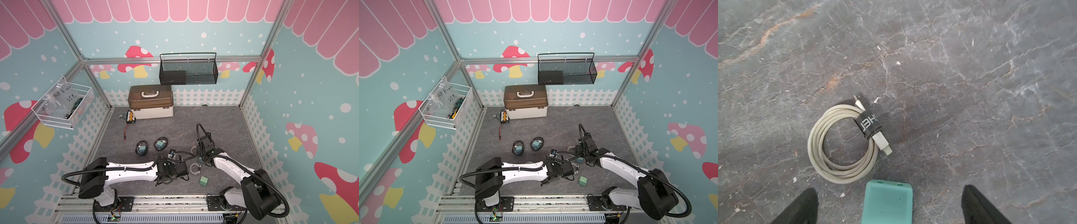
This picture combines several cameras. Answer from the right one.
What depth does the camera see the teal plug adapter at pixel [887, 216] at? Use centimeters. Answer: 14.3 cm
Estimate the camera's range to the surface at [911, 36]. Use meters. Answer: 0.201 m
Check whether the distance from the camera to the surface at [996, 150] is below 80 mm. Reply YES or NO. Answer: NO
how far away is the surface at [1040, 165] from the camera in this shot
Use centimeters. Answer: 17.1 cm
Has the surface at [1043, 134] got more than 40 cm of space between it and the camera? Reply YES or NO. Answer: NO
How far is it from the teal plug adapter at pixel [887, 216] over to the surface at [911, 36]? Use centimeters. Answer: 17.5 cm
